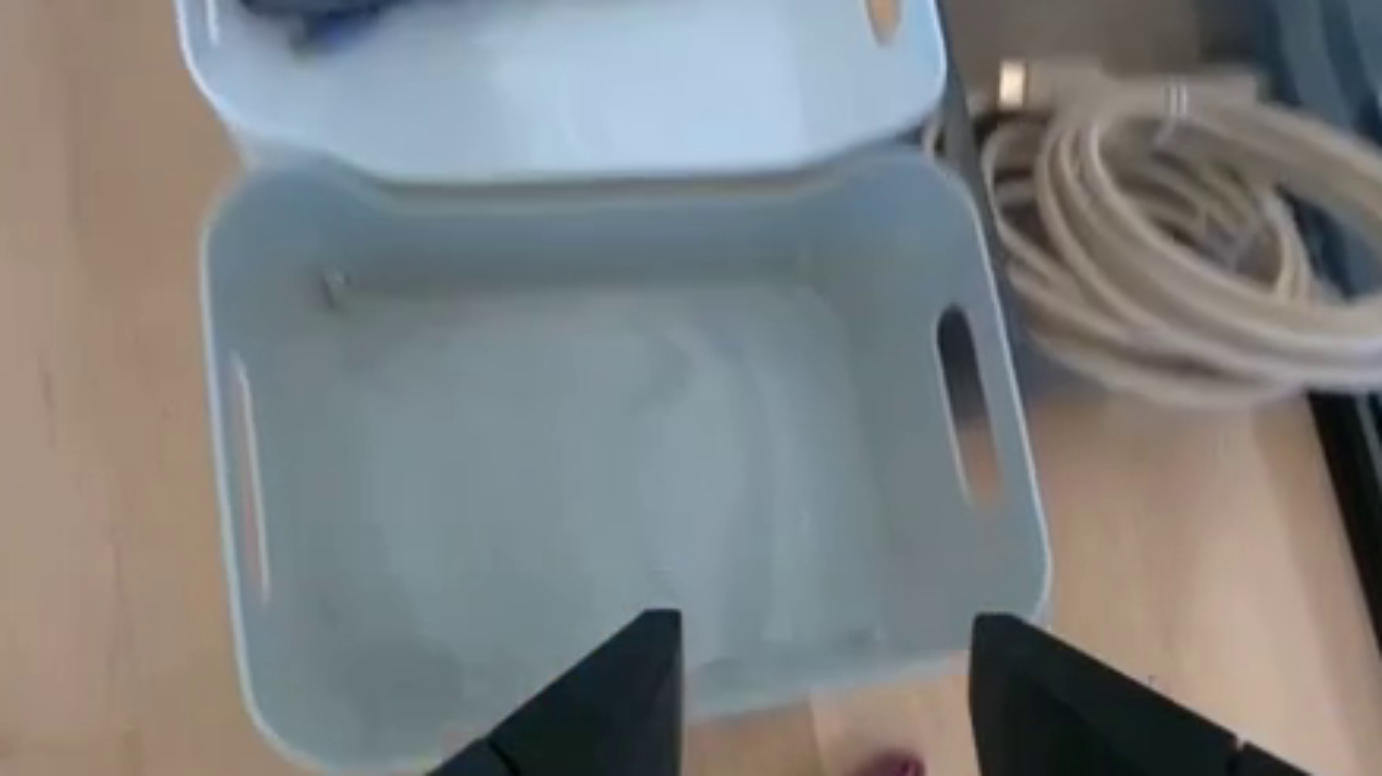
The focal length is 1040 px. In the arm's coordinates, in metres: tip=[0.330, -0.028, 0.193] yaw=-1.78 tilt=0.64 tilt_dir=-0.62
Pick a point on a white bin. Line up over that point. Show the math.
White bin: at (578, 395)
Going straight down, the gripper lands at: (570, 693)
Error right in the image ≈ -0.002 m
Error up in the image ≈ 0.091 m
Image right, in the arm's axes = (cos(yaw), sin(yaw)) = (cos(-1.78), sin(-1.78)) = (-0.208, -0.978)
Image up, in the arm's axes = (-sin(yaw), cos(yaw)) = (0.978, -0.208)
Move = error right × image right + error up × image up = -0.002 × (-0.208, -0.978) + 0.091 × (0.978, -0.208) = (0.089, -0.017) m
Target = tip + move = (0.330, -0.028) + (0.089, -0.017) = (0.419, -0.045) m
Length of the move = √(0.089² + (-0.017)²) = 0.091 m
Already lined up (within 0.02 m)? 0.091 ≥ 0.02, so no
